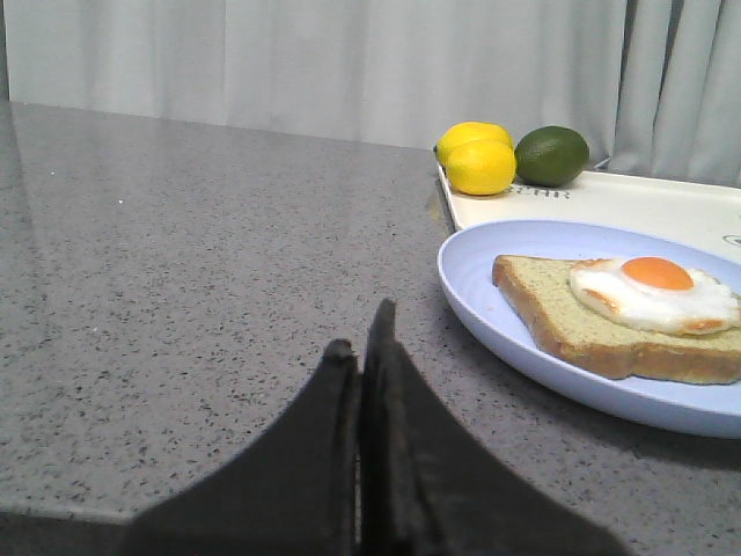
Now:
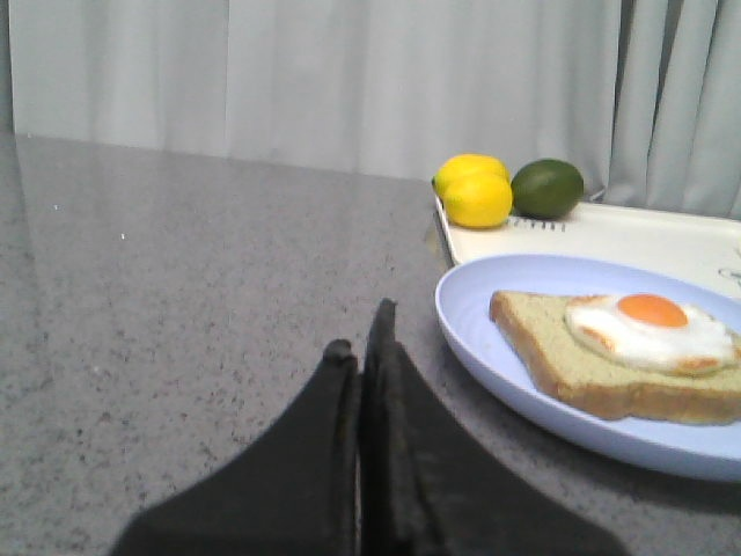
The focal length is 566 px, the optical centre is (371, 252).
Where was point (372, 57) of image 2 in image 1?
[373, 21]
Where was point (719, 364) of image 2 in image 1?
[724, 325]
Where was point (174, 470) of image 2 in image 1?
[174, 426]
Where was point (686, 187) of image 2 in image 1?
[691, 155]
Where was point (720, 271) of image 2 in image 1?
[725, 237]
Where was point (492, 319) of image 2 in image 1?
[495, 282]
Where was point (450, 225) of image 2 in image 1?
[453, 192]
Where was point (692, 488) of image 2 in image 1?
[695, 445]
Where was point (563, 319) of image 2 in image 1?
[566, 282]
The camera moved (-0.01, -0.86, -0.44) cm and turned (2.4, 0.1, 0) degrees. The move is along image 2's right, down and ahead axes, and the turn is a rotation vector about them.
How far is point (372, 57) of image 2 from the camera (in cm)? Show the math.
In image 1: (373, 21)
Lens distortion: small
With the camera's turn undone = (373, 21) rotated by (-2.4, -0.1, 0) degrees = (372, 48)
Parallax in y = 48 - 57 = -9 px, too small to triangulate
Depth by eye ≈ 73.8 cm
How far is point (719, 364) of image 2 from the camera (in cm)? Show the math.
In image 1: (724, 325)
Lens distortion: small
With the camera's turn undone = (724, 325) rotated by (-2.4, -0.1, 0) degrees = (725, 349)
Parallax in y = 349 - 364 = -15 px
Pixels from centre = 349 - 252 = 97 px
Depth = (focal length × move down - pixels from centre × move ahead) / parallax = (566 × (-0.86) - 97 × (-0.44)) / (-15) = (-486.76 - (-42.68)) / (-15) = -444.08 / (-15) = 29.6 cm
